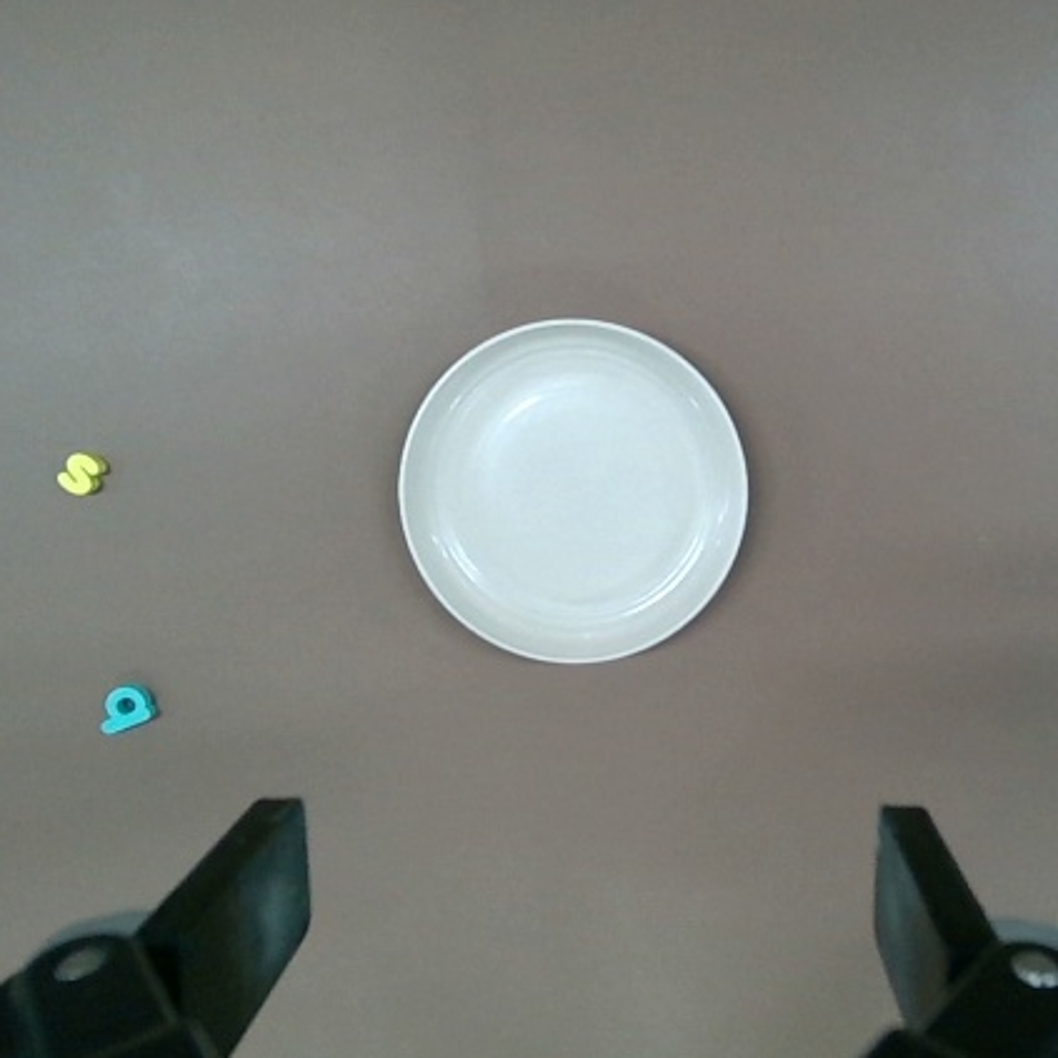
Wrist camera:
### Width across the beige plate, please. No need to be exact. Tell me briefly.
Maybe 20 cm.

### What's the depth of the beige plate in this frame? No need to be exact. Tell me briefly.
That's 57 cm.

